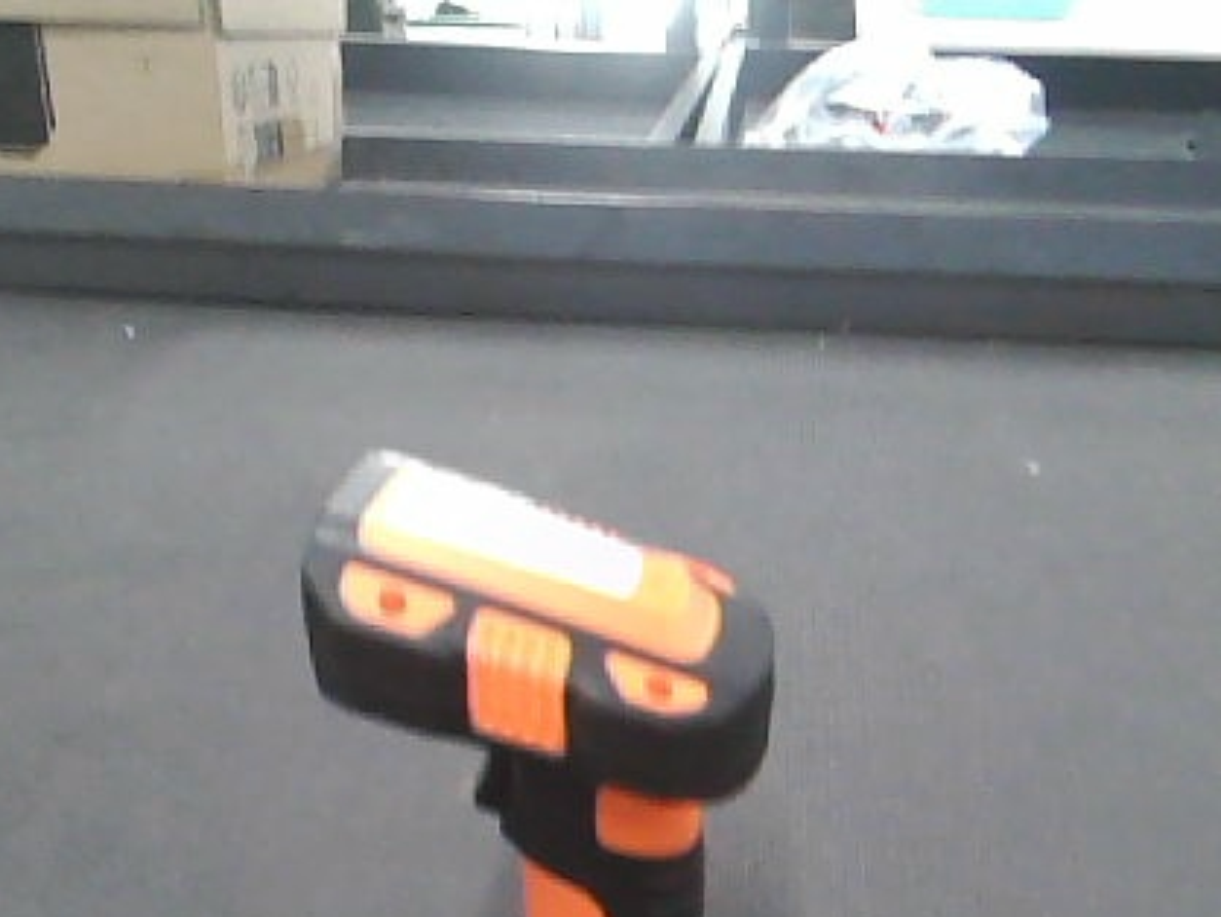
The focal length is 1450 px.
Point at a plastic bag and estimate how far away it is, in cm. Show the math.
Position in the image: (874, 94)
Opposite edges: (785, 92), (1045, 99)
Size in pixels = √((1045 − 785)² + (99 − 92)²) = 260 px
Real size ≈ 27.8 cm
Depth = focal length × real size / size in pixels = 1450 × 27.8 / 260 = 155.0 cm
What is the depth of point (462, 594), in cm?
30.5
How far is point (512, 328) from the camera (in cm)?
92.1
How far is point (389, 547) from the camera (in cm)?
30.7
